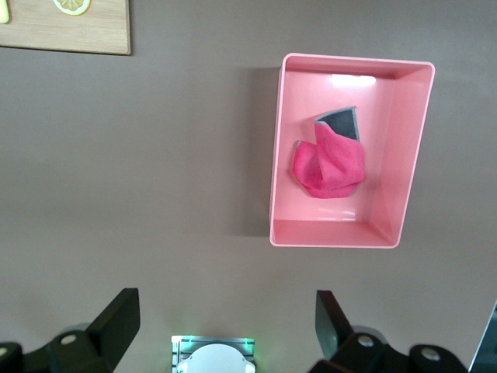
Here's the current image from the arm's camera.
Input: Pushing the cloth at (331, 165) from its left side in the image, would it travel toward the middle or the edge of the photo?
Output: the edge
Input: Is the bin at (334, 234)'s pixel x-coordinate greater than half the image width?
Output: yes
